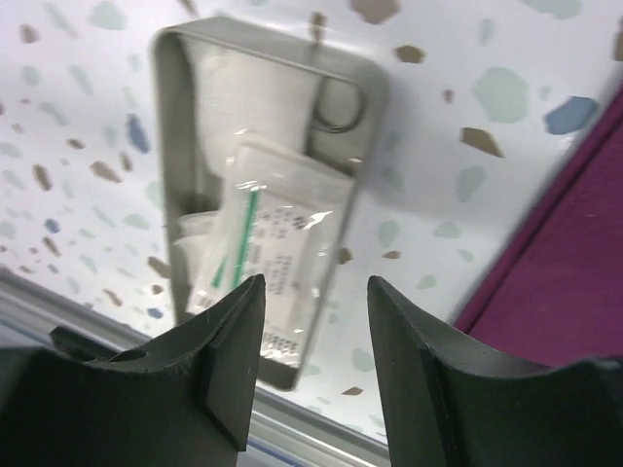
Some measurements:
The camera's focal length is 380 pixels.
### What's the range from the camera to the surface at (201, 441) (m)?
0.071 m.

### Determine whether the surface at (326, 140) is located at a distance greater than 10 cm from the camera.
yes

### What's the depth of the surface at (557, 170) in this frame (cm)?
Around 14.3 cm.

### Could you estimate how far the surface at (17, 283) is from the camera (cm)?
36.3 cm, roughly.

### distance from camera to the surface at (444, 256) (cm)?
I'd estimate 18.2 cm.

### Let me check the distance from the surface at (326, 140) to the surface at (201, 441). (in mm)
I get 129 mm.

